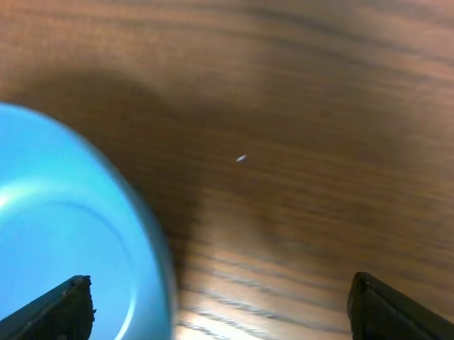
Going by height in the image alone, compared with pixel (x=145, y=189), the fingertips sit lower.
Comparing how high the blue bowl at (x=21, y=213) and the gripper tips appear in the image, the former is higher.
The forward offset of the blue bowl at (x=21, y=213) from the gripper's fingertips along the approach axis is 8.6 cm.
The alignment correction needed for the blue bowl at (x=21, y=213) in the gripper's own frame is 11.1 cm to the left and 2.8 cm down.
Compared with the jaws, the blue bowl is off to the left.
